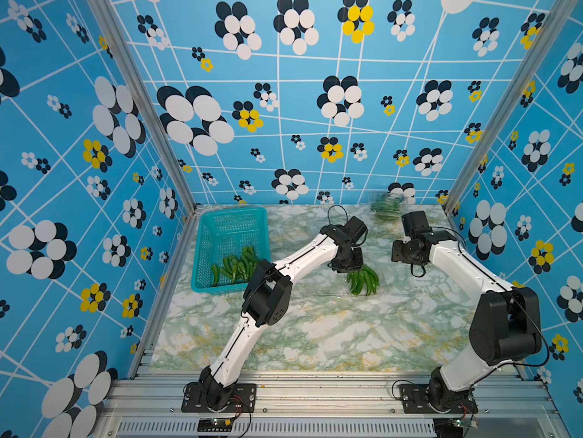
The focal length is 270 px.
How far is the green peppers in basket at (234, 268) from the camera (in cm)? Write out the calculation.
Physical span ≈ 17.2 cm
Edges: (213, 280), (255, 257)
Span in pixels = √((255 - 213)² + (280 - 257)²) = 48 px
Depth = focal length · physical span / span in pixels = 270 · 17.2 / 48 = 96.8 cm
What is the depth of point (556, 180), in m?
0.734
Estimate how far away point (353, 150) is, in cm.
105.5
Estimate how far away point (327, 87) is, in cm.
87.6
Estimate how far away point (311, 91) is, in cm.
88.3
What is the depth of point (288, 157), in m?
1.074
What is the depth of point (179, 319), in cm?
90.6
